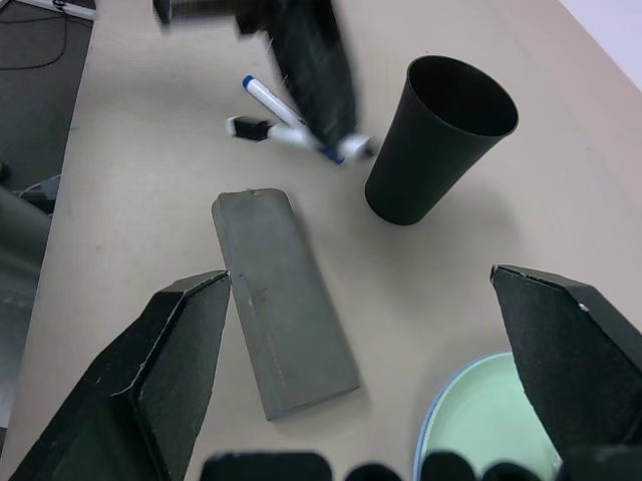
Give me the depth of the black cup at (436, 140). Round it. Write numbers in words.
Twenty-five centimetres.
Give me the depth of the point at (237, 341). Round it. Write numbers in words.
Twenty-five centimetres.
Give me the depth of the point at (375, 397). Round it. Write numbers in words.
Twenty-five centimetres.
Give me the depth of the point at (33, 396). Round it. Write numbers in words.
Twenty-one centimetres.
Give me the depth of the point at (30, 348). Round it. Write numbers in words.
Twenty-two centimetres.
Give me the depth of the point at (269, 204). Round it. Write numbers in words.
Twenty-nine centimetres.
How far from the camera would you say the point at (152, 264) is? Round it. Write numbers in words.
Twenty-six centimetres.
From the camera, how far is the point at (414, 389)? Round it. Write numbers in words.
Twenty-six centimetres.
